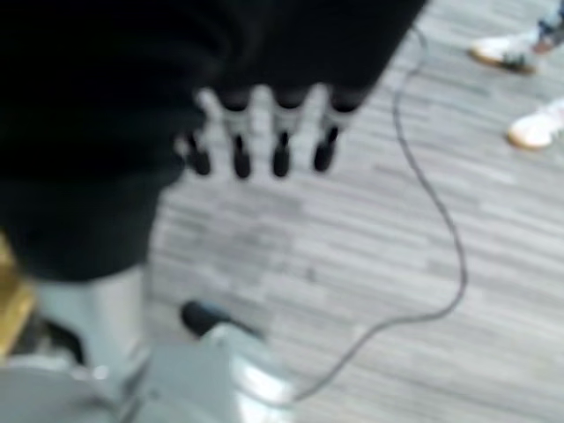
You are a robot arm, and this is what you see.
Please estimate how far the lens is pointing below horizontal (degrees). 63
